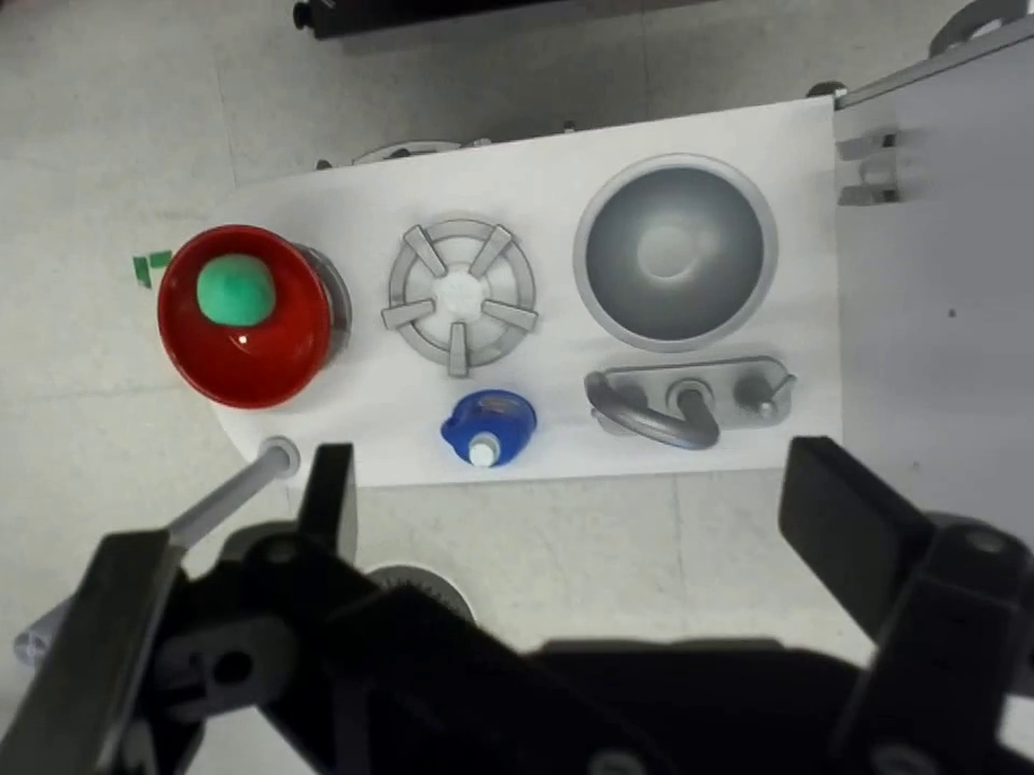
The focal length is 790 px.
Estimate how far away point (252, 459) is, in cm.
79.4
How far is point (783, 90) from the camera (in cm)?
100.0
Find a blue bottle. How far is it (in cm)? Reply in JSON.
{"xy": [490, 423], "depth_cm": 62.6}
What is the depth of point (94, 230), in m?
1.245
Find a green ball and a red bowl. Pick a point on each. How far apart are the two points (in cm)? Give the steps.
Green ball: at (237, 297), depth: about 67.3 cm
Red bowl: at (251, 364), depth: about 74.0 cm
Offset across the image: about 5.5 cm
Depth offset = 74.0 - 67.3 = 6.7 cm
Straight-line distance = sqrt(offset across the image^2 + depth offset^2) = sqrt(5.5^2 + 6.7^2) = 8.7 cm
